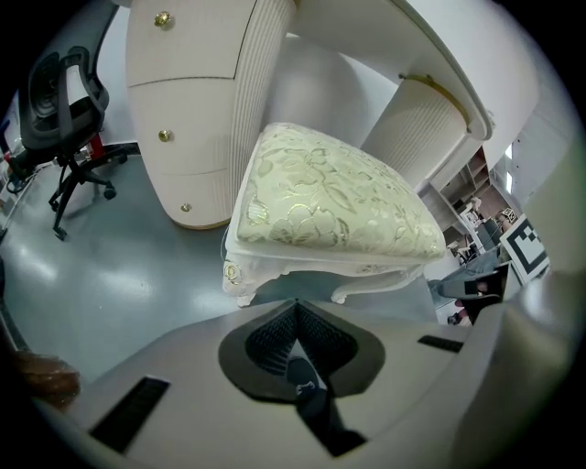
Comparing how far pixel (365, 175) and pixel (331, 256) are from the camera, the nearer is pixel (331, 256).
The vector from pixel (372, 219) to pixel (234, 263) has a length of 4.8 in.
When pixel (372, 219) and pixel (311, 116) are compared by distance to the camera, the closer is pixel (372, 219).
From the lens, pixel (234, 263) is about 4.6 in away.
